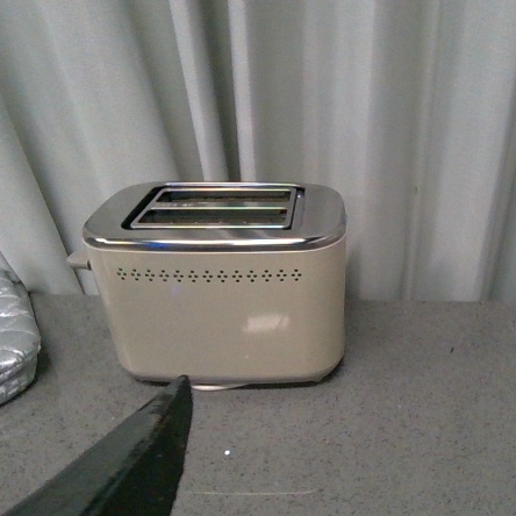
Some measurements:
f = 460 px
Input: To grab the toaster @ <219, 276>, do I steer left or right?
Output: Left
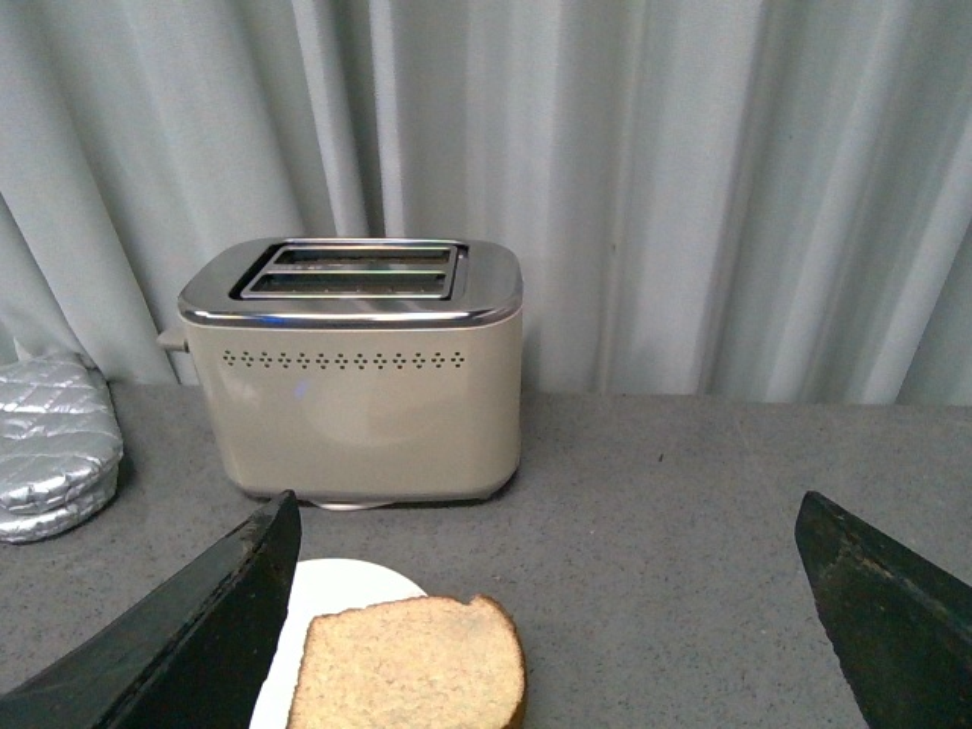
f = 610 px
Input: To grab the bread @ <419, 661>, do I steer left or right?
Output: Left
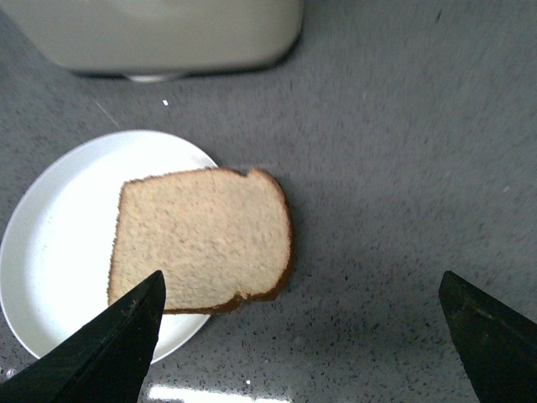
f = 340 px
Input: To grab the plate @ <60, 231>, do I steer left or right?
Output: Left
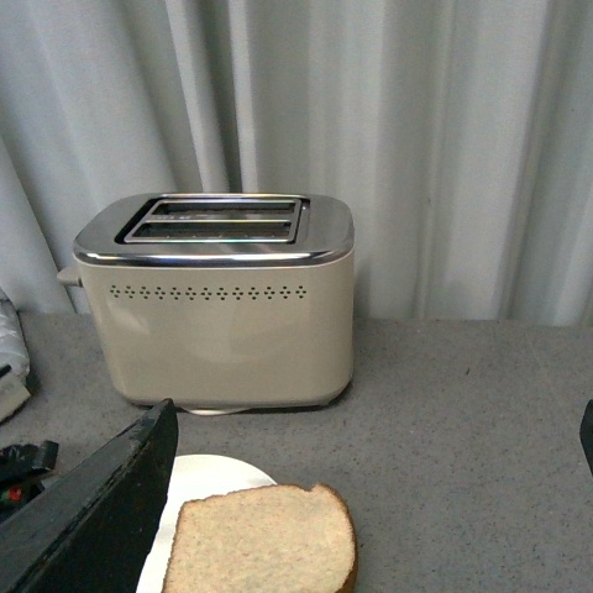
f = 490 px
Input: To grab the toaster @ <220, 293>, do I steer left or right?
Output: Left
